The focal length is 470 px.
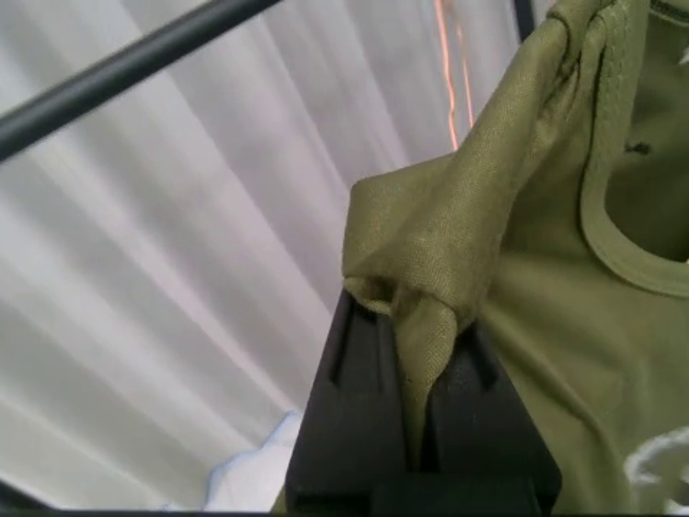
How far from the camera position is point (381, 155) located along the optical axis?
1.17 metres

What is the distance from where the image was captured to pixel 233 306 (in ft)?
3.81

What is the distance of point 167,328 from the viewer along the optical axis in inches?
44.13

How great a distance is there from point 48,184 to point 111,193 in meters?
0.11

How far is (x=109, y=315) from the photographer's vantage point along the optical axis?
1.04 metres

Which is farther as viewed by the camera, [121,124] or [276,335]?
[276,335]

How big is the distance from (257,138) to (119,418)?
0.76 metres

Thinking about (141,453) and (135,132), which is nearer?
(135,132)

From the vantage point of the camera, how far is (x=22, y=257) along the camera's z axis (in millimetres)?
915

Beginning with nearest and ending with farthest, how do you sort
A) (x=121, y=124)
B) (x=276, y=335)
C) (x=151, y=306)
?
(x=121, y=124), (x=151, y=306), (x=276, y=335)

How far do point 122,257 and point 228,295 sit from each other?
256mm

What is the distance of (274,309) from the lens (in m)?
1.24

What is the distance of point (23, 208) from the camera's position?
87.8 centimetres

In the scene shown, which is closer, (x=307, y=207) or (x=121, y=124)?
(x=121, y=124)

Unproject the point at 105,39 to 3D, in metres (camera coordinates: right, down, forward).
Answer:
(-0.422, -0.386, 0.823)

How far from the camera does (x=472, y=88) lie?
1.24 metres

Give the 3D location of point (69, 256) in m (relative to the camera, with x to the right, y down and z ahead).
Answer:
(-0.559, -0.004, 0.949)

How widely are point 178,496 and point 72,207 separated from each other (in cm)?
84.0

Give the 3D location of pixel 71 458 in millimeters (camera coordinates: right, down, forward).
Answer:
(-668, 490, 1137)

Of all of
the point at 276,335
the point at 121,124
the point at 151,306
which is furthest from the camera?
the point at 276,335

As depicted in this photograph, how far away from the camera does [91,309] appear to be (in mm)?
1020

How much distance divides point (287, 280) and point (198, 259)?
239 millimetres

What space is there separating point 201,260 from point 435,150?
670 millimetres
